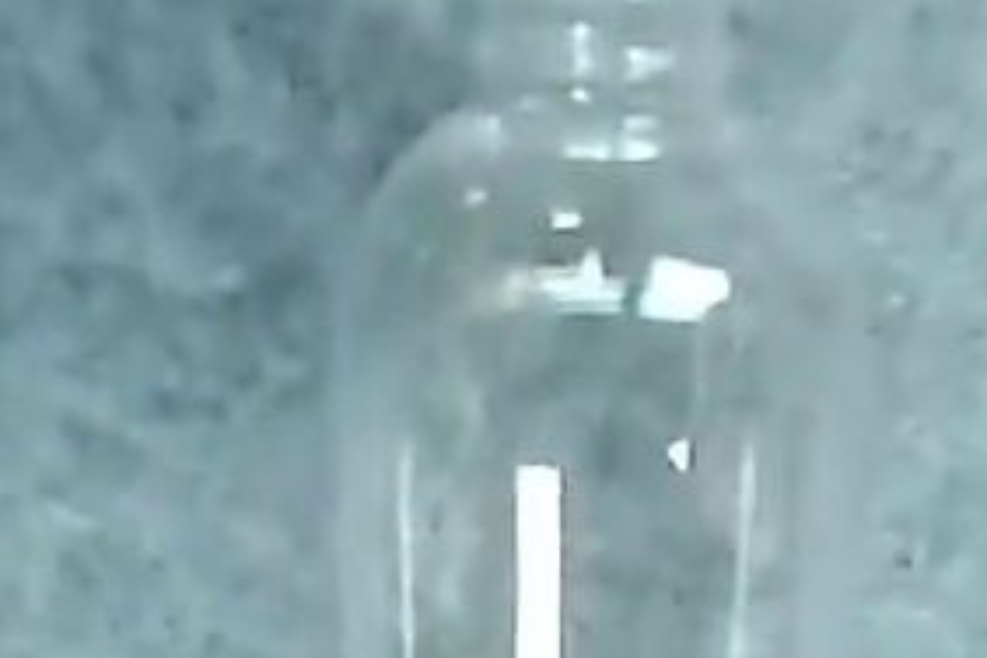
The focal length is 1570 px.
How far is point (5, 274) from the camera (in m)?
0.139
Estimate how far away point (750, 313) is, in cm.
14.3
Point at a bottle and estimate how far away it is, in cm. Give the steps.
Position in the image: (589, 330)
Endpoints: (344, 581), (827, 581)
Size in the image = 827 − 344 = 483 px
Actual size ≈ 4.6 cm
Depth = focal length × actual size / size in the image = 1570 × 4.6 / 483 = 15.0 cm
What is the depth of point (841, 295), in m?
0.142
